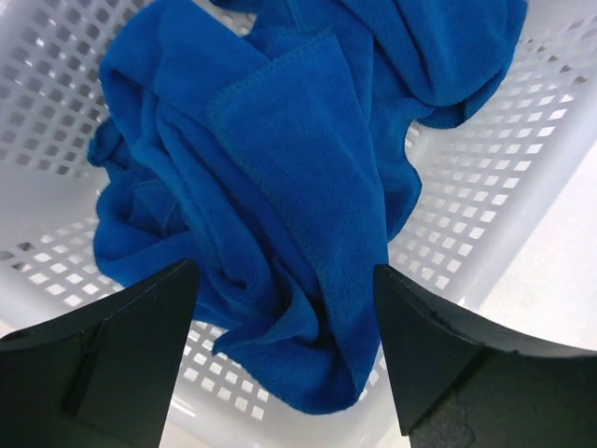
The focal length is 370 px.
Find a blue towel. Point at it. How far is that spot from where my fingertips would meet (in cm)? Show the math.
Where the fingertips would meet: pixel (284, 270), depth ≈ 14.9 cm
Blue towel: pixel (189, 148), depth ≈ 18.5 cm
Forward = object depth − fingertip depth = 18.5 − 14.9 = 3.6 cm
Right of the fingertips ≈ -4.9 cm
Down from the fingertips ≈ -5.7 cm
Straight-line distance = √(forward² + right² + down²) = √(3.6² + (-4.9)² + (-5.7)²) = 8.3 cm
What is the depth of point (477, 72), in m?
0.215
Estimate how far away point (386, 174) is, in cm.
21.5
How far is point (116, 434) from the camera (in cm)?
8.5
